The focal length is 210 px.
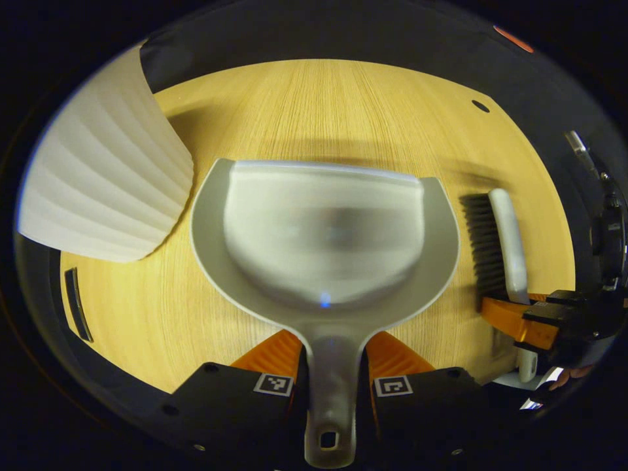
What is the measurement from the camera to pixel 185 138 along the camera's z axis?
0.215 meters

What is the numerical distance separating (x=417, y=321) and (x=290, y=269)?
0.128m

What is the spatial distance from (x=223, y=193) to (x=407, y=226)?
0.157 metres

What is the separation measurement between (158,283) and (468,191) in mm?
358

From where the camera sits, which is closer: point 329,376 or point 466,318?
point 329,376

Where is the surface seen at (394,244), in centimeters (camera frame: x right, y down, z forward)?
(6.5, 0.8, 16.0)

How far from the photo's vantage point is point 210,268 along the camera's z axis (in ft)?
0.385

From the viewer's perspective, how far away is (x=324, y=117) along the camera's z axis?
221 mm

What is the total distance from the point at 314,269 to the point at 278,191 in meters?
0.077

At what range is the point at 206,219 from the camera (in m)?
0.139

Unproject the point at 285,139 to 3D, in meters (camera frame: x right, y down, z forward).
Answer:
(-0.033, -0.121, 0.210)

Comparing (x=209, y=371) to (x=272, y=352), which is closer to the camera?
(x=209, y=371)

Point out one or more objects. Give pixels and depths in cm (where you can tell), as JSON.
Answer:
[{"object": "white ribbed garbage bin", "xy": [102, 195]}, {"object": "wooden desktop", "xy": [331, 104], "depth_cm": 23.1}, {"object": "broom", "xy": [504, 242]}, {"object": "dustpan", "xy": [324, 228], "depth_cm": 16.2}]

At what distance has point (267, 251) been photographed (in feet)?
0.512

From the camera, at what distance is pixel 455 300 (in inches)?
6.44

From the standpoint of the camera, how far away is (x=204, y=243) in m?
0.128

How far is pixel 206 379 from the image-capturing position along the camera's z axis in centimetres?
5.9
